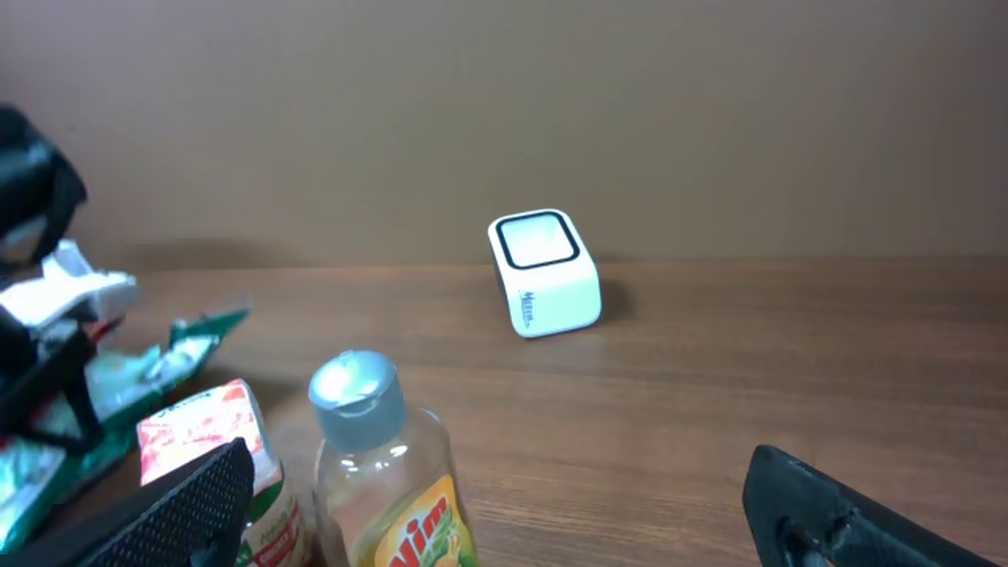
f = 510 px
[request] Select farther or closer: relative to the camera, which way must the bottle move to reach the scanner?
A. closer B. farther
[reply] B
[request] With the scanner as the goal, is the required motion of the bottle to the left or to the right in the image?
A. left B. right
[reply] B
[request] Judging by the image, which way, down or up, should the scanner go to reach the bottle?
A. down B. up
[reply] A
[request] I'm curious, is the scanner narrower than 6.6 in?
A. No B. Yes
[reply] B
